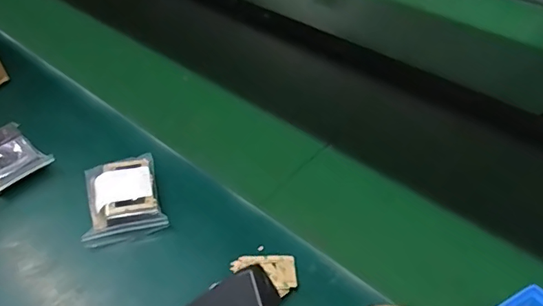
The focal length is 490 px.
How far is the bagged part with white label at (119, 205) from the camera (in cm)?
55.9
